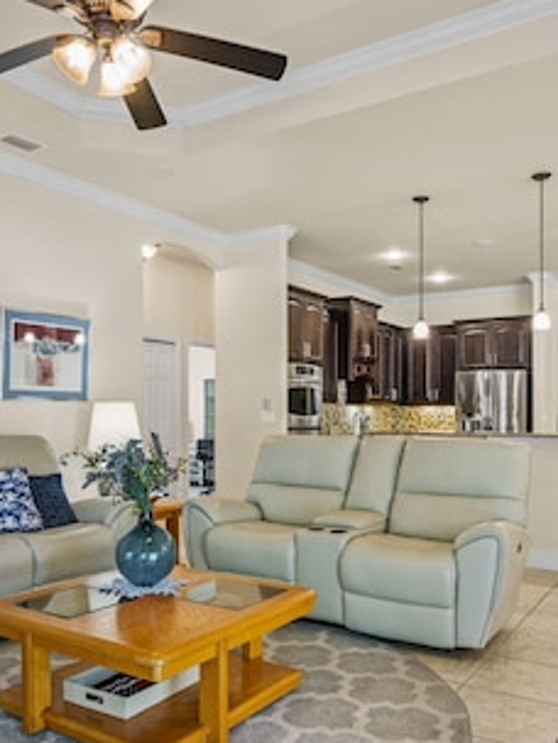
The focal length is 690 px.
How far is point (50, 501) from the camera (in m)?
4.160
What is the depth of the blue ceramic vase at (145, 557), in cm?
277.5
